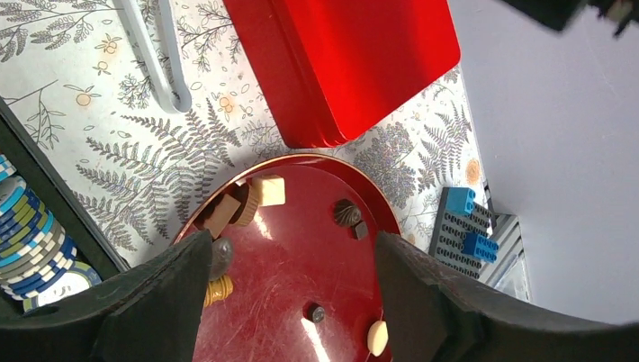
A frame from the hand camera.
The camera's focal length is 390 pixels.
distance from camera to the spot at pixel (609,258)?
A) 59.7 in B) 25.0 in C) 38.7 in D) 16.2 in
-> B)
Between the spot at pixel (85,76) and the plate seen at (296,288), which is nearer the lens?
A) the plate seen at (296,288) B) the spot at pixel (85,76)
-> B)
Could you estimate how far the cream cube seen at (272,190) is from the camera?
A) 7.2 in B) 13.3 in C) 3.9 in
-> B)
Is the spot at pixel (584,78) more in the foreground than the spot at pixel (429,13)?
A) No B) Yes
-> A)
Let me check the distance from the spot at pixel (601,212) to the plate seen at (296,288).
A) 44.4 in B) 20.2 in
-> B)
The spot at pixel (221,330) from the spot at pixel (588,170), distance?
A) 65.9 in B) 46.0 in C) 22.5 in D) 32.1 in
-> C)
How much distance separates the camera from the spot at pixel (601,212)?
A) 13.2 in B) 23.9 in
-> B)
